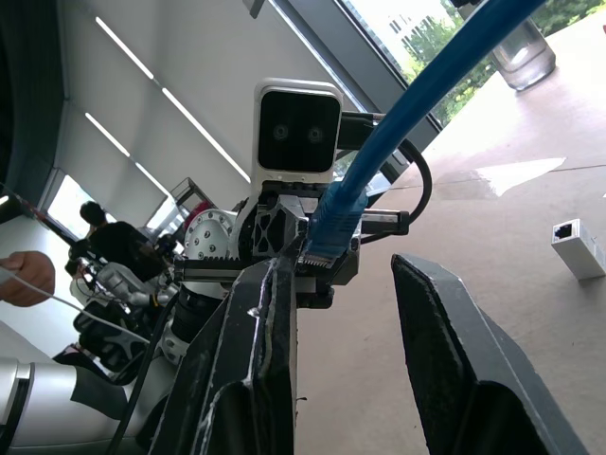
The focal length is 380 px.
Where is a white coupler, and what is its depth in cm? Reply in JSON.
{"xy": [578, 249], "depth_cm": 23.2}
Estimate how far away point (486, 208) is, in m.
0.394
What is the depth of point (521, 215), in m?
0.340
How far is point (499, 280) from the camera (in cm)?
30.0
